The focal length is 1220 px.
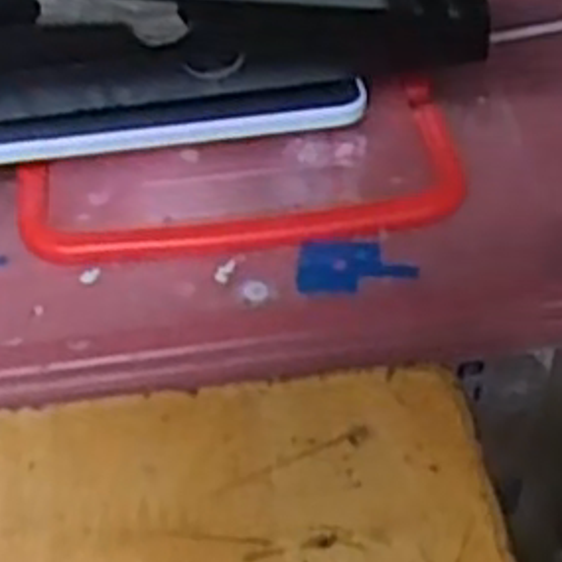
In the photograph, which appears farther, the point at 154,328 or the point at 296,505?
the point at 154,328

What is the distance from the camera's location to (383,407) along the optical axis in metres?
0.270

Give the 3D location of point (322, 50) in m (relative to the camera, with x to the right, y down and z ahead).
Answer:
(0.013, -0.071, 0.380)

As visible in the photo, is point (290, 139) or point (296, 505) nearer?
point (296, 505)

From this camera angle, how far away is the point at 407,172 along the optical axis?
1.220ft

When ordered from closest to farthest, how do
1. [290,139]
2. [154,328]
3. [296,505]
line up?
[296,505] → [154,328] → [290,139]

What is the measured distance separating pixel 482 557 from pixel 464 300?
4.26 inches

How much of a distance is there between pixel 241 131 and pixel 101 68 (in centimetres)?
4.7

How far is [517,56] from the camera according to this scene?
0.419m

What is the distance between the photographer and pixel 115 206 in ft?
1.198

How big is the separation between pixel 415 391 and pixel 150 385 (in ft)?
0.265

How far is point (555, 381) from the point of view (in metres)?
0.367

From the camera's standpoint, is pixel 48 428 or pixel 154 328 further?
pixel 154 328

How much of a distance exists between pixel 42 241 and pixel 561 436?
0.175 m

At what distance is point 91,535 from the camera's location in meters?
0.250

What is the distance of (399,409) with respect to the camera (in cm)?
26.9

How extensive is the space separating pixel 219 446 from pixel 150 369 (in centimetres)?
6.1

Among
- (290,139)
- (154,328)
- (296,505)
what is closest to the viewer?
(296,505)

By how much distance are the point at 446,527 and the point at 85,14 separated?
19.2cm

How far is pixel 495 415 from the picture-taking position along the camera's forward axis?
376 mm

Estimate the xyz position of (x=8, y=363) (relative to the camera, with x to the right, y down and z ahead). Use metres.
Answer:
(-0.072, 0.022, 0.321)

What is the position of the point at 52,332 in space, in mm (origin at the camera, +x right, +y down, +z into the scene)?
(-64, 14, 341)

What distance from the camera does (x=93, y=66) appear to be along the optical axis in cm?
37.2
